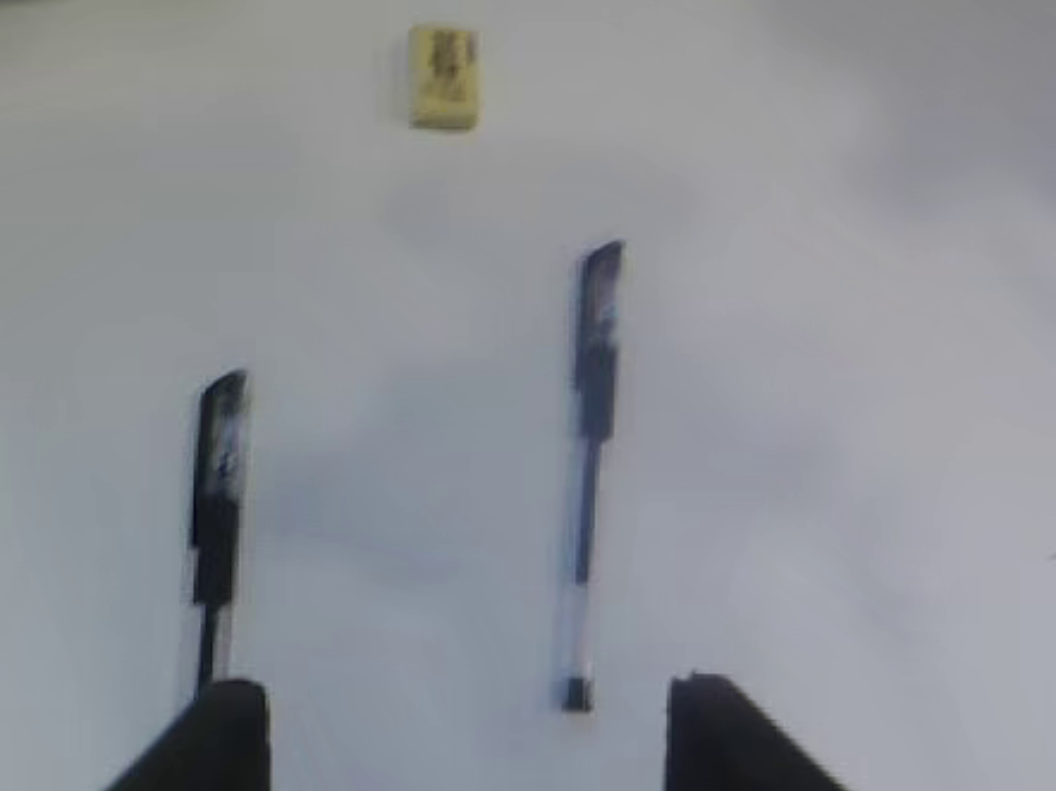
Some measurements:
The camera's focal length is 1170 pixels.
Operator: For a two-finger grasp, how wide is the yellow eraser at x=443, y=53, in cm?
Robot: approximately 2.1 centimetres
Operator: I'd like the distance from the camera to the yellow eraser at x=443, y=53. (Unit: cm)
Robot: approximately 39.2 centimetres
